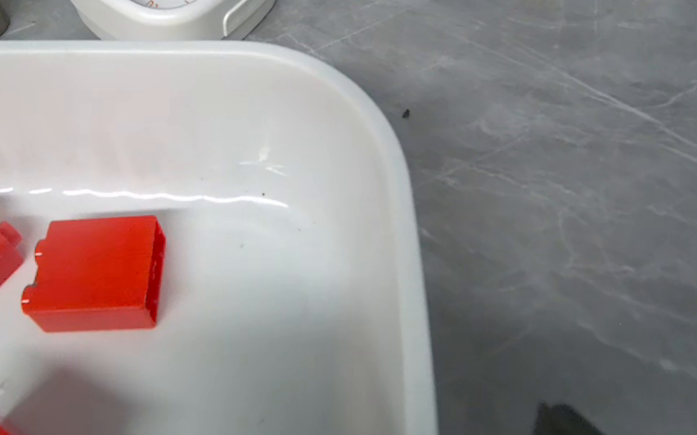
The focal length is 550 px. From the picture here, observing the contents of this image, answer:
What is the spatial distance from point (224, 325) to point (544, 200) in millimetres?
122

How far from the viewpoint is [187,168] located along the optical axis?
0.647ft

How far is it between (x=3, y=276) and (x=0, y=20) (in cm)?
14.1

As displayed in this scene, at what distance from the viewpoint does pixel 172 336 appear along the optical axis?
0.18 meters

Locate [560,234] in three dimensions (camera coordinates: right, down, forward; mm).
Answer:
(71, 3, 211)

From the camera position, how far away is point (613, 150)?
23.2 centimetres

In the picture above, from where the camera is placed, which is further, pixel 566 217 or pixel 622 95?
pixel 622 95

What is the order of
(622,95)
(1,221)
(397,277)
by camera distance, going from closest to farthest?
(397,277) < (1,221) < (622,95)

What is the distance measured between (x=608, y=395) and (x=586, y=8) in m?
0.17

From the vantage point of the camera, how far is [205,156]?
19.3 cm

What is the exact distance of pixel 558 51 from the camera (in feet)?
0.86

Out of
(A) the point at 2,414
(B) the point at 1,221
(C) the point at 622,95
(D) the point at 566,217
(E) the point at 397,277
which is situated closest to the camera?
(E) the point at 397,277

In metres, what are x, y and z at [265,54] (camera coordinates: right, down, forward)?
(-0.026, -0.047, 0.164)

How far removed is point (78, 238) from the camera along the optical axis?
0.589ft

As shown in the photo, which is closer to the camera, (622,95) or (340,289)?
(340,289)

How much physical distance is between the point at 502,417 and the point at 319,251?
6.8 centimetres

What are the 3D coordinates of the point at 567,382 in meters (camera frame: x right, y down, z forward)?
(0.061, 0.043, 0.185)

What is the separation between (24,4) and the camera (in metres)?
0.26

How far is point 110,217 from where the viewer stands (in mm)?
184

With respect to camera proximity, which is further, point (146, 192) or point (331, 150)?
point (146, 192)

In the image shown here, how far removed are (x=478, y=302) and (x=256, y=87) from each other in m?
0.10

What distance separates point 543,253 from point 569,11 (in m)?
0.13

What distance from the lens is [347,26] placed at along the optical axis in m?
0.26
